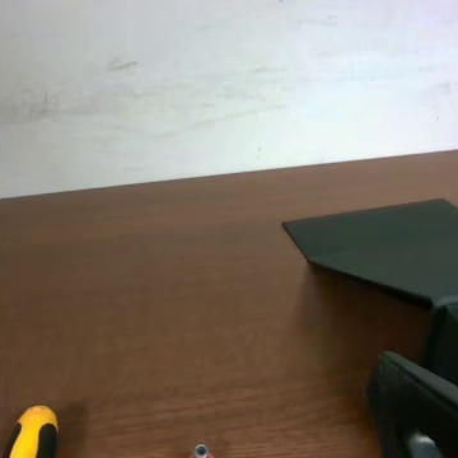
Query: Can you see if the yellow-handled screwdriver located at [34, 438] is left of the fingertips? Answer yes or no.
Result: Yes.
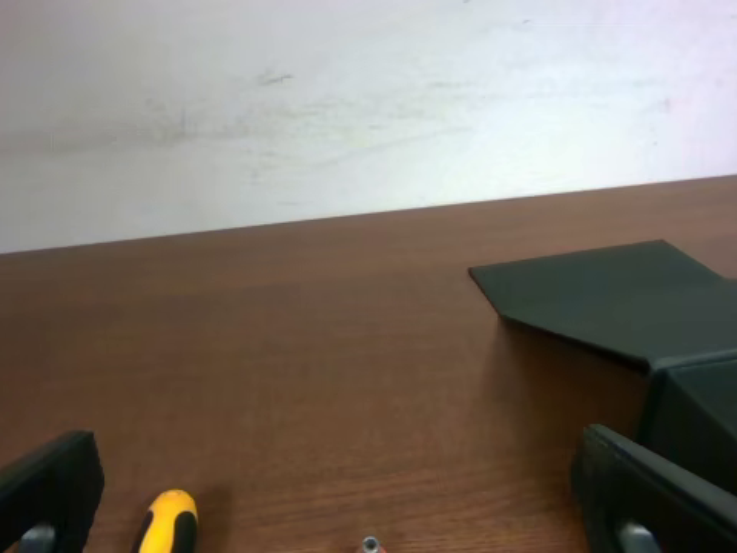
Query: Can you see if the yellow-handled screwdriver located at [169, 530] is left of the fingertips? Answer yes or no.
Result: Yes.
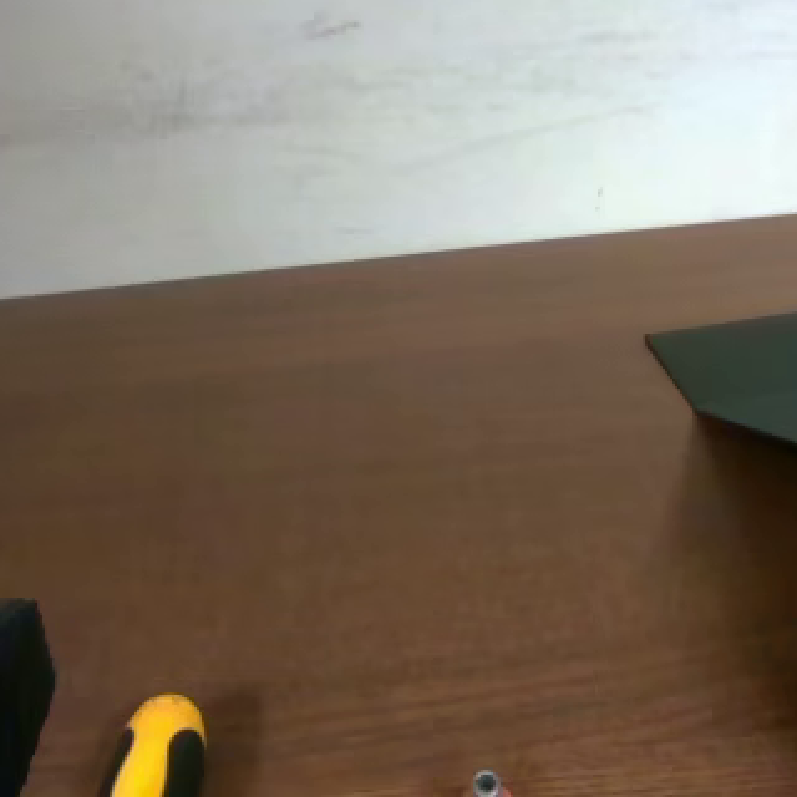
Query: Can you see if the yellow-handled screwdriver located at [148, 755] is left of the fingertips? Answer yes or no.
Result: Yes.
